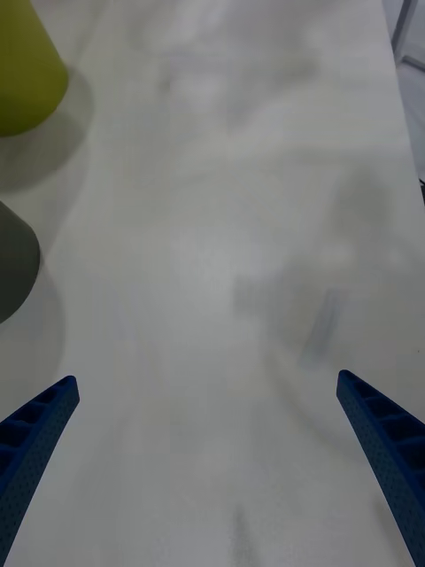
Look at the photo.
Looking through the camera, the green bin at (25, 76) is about 0.44m away.
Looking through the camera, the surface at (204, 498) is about 0.30m away.
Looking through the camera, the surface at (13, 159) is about 0.50m away.
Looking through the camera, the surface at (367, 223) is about 0.35m away.
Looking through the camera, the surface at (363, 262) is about 0.34m away.
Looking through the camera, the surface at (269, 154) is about 0.41m away.
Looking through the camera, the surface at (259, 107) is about 0.43m away.
